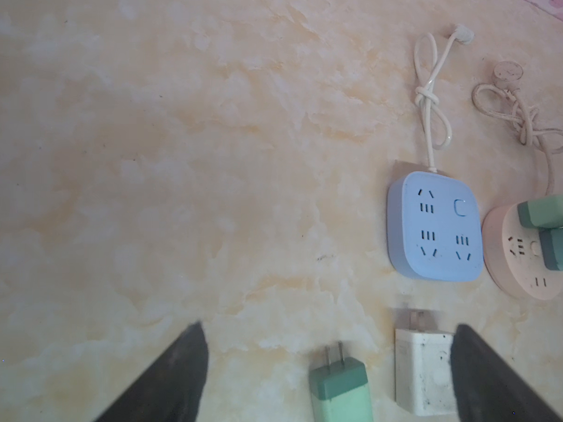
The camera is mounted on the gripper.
Query: In a 180-degree rotated copy of this photo, is the gripper to the left of the blue power strip?
Result: No
Query: Is this statement true or false: the blue power strip is not to the right of the green plug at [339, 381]?
Result: False
